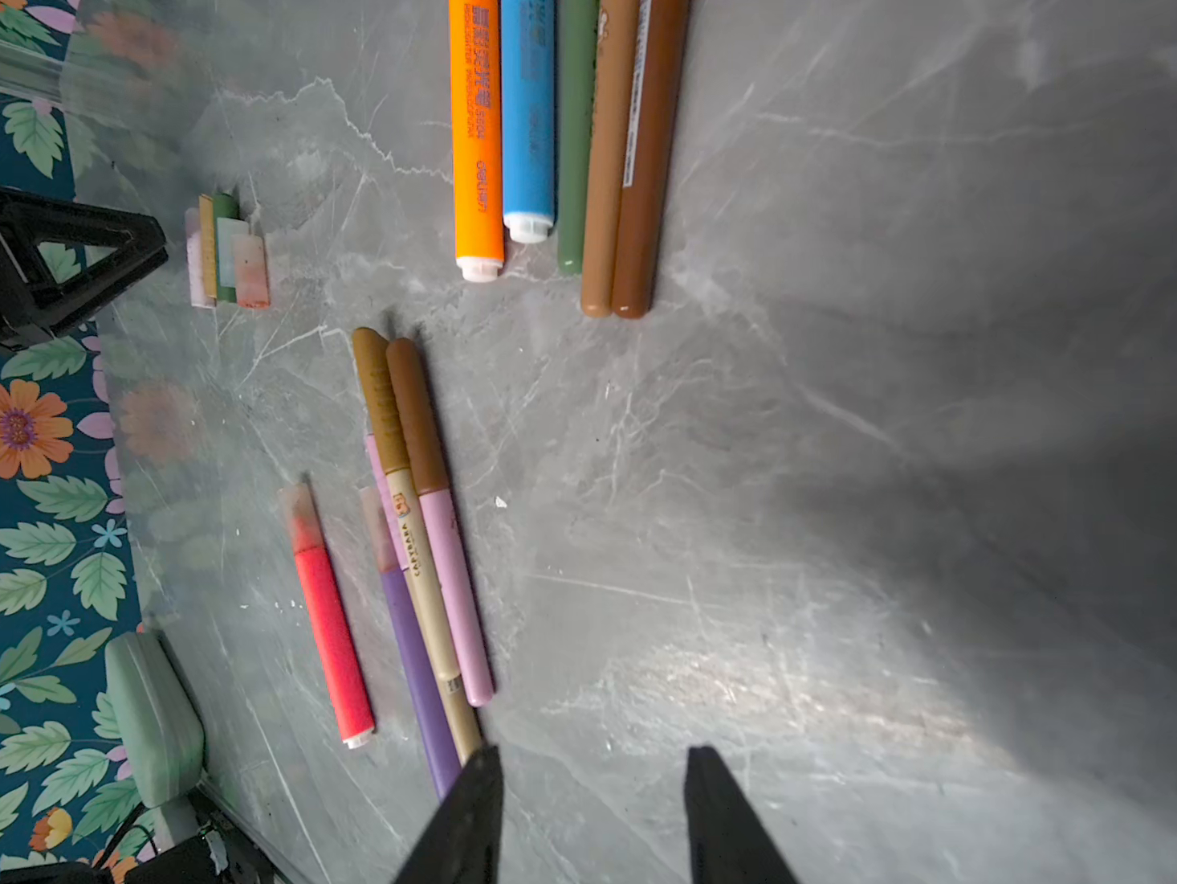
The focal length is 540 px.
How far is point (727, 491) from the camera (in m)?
0.143
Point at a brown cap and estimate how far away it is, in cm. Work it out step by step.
Position in the image: (411, 393)
Endpoints: (399, 339), (433, 491)
Apparent size = √((433 - 399)² + (491 - 339)²) = 156 px
Real size ≈ 5.8 cm
Depth = focal length × real size / apparent size = 540 × 5.8 / 156 = 20.1 cm
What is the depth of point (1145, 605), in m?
0.095
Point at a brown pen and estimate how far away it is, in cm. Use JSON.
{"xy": [657, 65], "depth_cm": 13.4}
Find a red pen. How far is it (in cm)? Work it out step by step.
Position in the image: (315, 570)
Endpoints: (291, 489), (361, 744)
Apparent size = √((361 - 291)² + (744 - 489)²) = 264 px
Real size ≈ 13.2 cm
Depth = focal length × real size / apparent size = 540 × 13.2 / 264 = 27.0 cm
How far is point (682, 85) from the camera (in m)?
0.140
